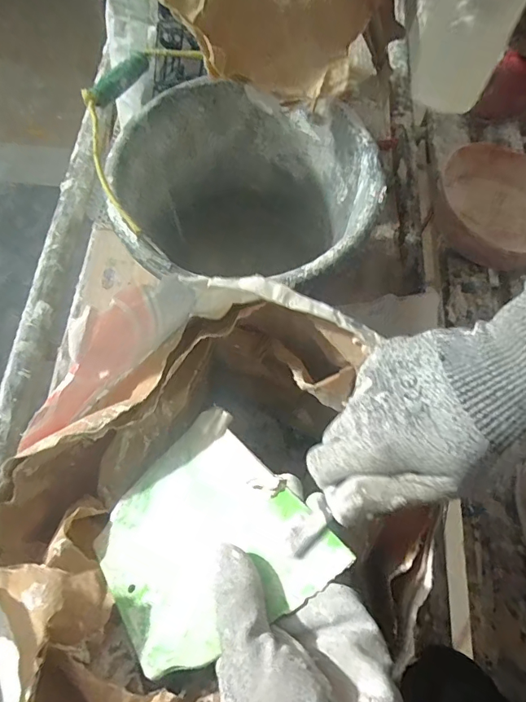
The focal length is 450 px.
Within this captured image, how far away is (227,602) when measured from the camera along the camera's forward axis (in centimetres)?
24.2

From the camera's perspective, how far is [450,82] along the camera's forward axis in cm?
45.6

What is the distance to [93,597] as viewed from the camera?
296 mm

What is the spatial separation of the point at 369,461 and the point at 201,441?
14.8 centimetres

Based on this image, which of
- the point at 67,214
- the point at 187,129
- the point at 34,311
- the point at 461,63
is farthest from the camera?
the point at 67,214

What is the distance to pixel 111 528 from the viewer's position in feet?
1.087

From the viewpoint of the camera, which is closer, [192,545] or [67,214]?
[192,545]

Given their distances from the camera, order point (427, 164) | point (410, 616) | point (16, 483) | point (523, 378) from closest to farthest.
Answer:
point (523, 378)
point (410, 616)
point (16, 483)
point (427, 164)

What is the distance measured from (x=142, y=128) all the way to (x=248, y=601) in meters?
0.448

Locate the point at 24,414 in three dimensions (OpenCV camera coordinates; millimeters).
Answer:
(-303, 80, 577)

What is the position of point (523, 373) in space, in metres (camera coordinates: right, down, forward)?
(0.142, 0.012, 0.248)

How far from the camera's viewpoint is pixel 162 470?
357mm

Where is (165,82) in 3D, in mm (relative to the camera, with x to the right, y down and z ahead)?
(-113, -310, 526)

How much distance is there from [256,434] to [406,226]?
16.28 inches

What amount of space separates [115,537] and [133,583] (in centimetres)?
4.1

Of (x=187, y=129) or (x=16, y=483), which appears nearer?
(x=16, y=483)

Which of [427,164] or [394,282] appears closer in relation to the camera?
[394,282]

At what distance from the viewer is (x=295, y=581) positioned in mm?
261

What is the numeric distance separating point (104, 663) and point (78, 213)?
609 mm

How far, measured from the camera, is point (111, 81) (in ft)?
1.416

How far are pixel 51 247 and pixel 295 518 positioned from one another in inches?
22.08

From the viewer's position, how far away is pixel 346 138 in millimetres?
494

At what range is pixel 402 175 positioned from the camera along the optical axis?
0.760 m
